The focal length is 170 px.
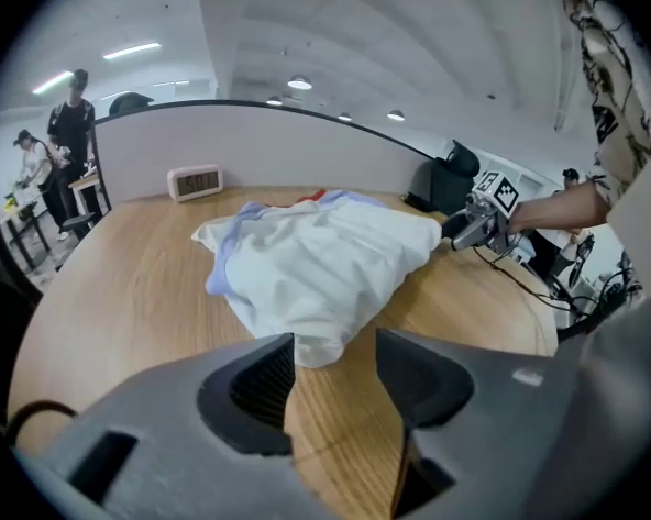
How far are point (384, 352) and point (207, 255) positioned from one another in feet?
0.789

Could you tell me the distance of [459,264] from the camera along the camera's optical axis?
1.011ft

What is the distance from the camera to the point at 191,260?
195mm

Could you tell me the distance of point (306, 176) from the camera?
53.4cm

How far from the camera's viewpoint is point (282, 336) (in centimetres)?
8.2

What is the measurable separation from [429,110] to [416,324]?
6.440 metres

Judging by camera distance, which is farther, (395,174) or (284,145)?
(395,174)

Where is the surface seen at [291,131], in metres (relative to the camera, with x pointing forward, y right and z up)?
(0.415, -0.104, 0.384)

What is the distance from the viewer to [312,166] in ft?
1.706

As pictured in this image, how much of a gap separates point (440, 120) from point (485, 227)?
6.120 m

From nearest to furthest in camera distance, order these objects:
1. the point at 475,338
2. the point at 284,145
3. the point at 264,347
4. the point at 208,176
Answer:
the point at 264,347, the point at 475,338, the point at 208,176, the point at 284,145

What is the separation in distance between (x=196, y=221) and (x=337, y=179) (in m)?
0.497

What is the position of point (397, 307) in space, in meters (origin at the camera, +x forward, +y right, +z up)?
(0.193, 0.089, -0.060)

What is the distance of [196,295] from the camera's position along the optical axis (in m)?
0.158

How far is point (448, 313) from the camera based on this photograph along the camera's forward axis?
19.2cm

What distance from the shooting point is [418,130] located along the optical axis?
4154 mm

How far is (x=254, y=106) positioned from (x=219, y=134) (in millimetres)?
121

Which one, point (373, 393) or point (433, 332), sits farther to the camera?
point (433, 332)

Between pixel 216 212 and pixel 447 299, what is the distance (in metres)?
0.452

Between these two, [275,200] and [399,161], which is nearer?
[275,200]

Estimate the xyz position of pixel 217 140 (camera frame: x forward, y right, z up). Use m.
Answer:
(0.339, -0.294, 0.316)

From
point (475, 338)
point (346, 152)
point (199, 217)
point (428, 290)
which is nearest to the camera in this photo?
point (475, 338)

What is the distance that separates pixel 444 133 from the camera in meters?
3.624
